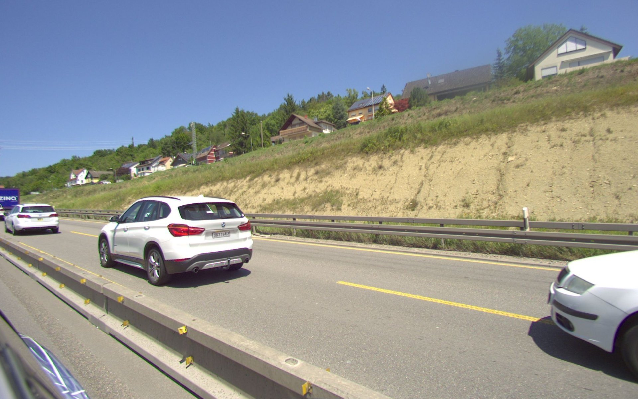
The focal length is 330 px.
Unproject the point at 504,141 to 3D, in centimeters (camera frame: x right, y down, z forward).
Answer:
(943, -272, 1644)

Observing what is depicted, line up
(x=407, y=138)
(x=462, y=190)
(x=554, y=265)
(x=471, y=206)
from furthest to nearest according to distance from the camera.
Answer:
(x=407, y=138)
(x=462, y=190)
(x=471, y=206)
(x=554, y=265)

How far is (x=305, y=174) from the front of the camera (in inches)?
922

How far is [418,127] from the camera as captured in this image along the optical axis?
21370 millimetres

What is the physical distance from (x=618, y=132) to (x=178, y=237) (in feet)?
55.5

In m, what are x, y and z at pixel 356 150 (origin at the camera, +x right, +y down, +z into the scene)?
(2.93, -3.18, 22.78)

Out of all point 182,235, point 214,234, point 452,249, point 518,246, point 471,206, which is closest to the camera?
point 214,234

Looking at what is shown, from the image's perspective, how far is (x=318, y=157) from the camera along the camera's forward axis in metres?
25.0

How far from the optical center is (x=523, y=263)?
7.47m

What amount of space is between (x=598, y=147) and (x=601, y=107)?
3.64m

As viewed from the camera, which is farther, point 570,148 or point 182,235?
point 570,148

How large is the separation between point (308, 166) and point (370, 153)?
493cm

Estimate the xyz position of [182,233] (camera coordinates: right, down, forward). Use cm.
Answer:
(-207, 53, 522)

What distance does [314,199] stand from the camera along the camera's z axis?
19.4 m

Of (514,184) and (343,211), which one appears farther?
(343,211)

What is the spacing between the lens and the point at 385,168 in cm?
1920

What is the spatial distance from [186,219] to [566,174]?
13819mm

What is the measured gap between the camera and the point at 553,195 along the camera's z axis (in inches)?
474

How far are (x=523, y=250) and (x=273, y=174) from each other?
66.4ft

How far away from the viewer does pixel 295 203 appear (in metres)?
19.9

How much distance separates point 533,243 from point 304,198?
45.2 feet

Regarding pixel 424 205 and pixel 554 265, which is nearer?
pixel 554 265

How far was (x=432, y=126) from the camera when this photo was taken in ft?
68.7
